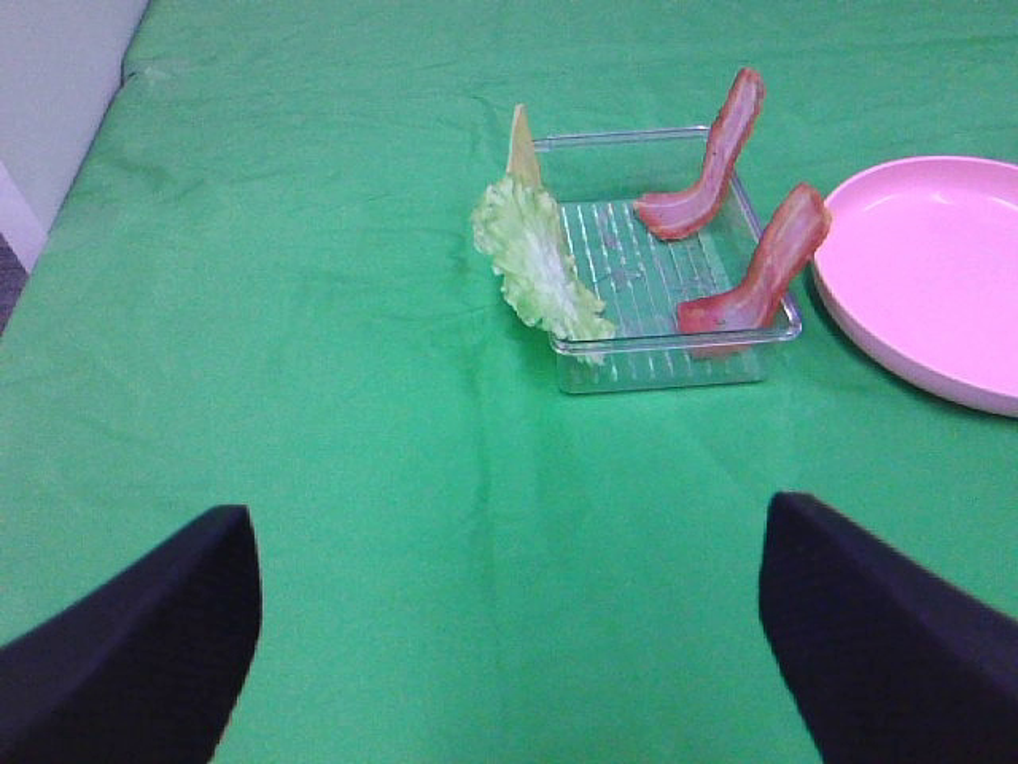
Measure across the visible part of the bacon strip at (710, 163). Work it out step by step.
True size: about 10.7 cm
Endpoints: (655, 233), (762, 98)
Size in the image = sqrt((762 - 655)^2 + (233 - 98)^2) = 172 px
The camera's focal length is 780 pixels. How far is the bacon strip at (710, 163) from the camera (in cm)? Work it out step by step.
Depth = focal length * true size / size in the image = 780 * 10.7 / 172 = 48.5 cm
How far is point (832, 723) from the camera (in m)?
0.10
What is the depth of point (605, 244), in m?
0.53
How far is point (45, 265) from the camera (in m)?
0.53
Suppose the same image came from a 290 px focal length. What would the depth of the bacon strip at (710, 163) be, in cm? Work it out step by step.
Depth = focal length * true size / size in the image = 290 * 10.7 / 172 = 18.0 cm
